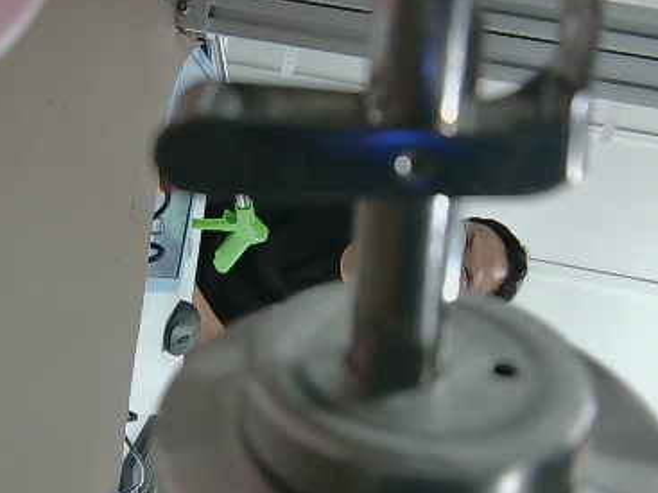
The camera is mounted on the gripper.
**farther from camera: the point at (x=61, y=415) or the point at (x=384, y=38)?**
The point at (x=61, y=415), it's more distant.

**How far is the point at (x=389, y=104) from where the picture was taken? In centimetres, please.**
Somewhere near 12.5 centimetres.

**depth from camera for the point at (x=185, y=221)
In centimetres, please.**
Somewhere near 106.9 centimetres.

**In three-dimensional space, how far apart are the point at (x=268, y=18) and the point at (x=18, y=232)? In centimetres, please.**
Best guess: 24.8 centimetres.

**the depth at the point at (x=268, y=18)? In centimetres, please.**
55.8 centimetres.

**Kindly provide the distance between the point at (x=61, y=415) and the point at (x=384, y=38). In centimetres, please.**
About 43.8 centimetres, straight-line.

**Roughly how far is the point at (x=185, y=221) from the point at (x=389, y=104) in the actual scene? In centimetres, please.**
Looks like 96.4 centimetres.

